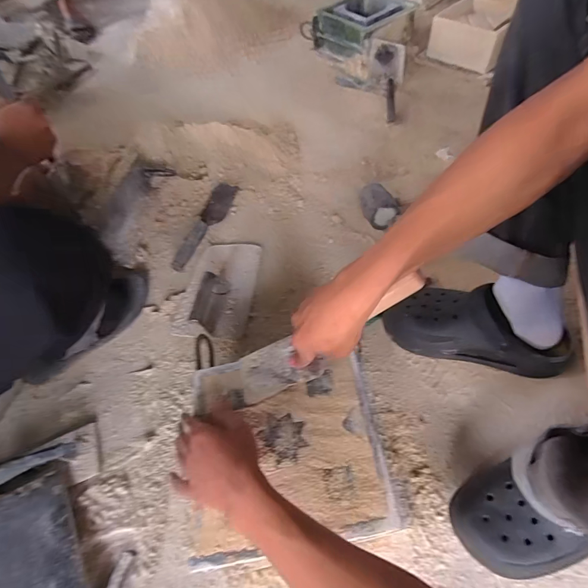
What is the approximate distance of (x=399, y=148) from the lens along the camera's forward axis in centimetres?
93.9

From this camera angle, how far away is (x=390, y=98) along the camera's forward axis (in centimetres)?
101.0

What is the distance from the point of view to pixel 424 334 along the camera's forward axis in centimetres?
54.7

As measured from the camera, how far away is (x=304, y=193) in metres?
0.874

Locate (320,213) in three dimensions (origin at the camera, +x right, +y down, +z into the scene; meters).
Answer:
(0.065, -0.192, 0.836)

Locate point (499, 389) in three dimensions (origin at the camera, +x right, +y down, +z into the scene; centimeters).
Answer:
(32.1, 14.8, 53.7)

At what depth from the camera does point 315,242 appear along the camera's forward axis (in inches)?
30.67

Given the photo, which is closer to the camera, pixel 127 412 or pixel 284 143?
pixel 127 412

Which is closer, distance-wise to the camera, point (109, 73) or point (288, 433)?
point (288, 433)

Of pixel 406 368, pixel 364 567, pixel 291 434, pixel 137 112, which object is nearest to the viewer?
pixel 364 567

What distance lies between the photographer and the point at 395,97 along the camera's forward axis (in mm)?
1066

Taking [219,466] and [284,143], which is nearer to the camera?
[219,466]

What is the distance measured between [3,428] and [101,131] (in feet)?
3.666

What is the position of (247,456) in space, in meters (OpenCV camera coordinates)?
(-0.049, 0.172, 0.371)

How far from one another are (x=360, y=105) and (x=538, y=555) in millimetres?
1111

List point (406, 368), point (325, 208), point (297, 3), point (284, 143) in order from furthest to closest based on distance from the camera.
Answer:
point (297, 3)
point (284, 143)
point (325, 208)
point (406, 368)

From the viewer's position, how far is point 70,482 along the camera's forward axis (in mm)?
560

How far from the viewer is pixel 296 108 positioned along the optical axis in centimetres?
112.5

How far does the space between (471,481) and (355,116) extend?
982 mm

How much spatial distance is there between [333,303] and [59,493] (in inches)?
20.64

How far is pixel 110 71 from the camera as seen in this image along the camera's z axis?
53.44 inches

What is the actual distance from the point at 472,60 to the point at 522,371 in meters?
0.988

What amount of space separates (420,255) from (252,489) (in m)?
0.269
